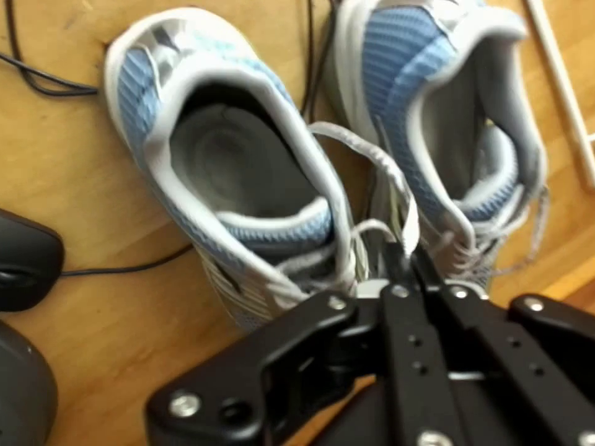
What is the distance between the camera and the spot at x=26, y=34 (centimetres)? 23 cm
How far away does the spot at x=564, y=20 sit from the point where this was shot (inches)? 13 in
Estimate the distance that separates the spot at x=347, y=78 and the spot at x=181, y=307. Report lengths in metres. 0.19 m
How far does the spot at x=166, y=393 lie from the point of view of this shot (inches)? 4 in
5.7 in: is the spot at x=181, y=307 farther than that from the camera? yes
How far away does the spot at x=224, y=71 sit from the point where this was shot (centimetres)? 17 cm
